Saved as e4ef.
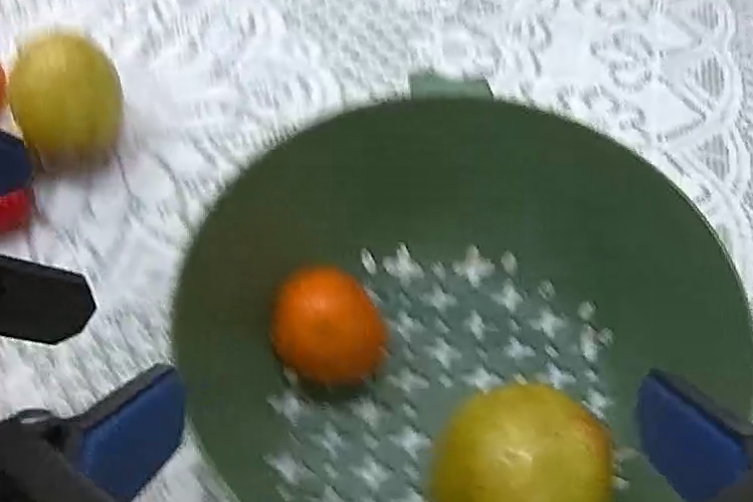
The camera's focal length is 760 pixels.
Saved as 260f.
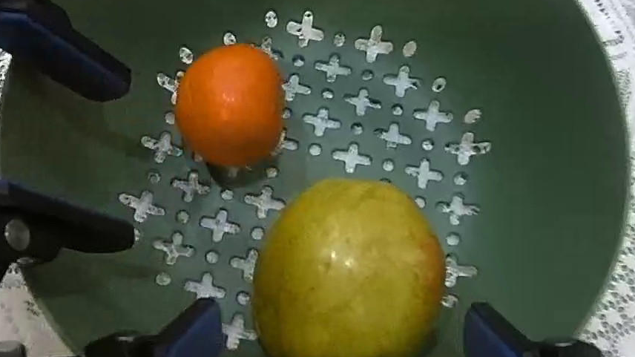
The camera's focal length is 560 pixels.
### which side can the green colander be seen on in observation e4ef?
Right

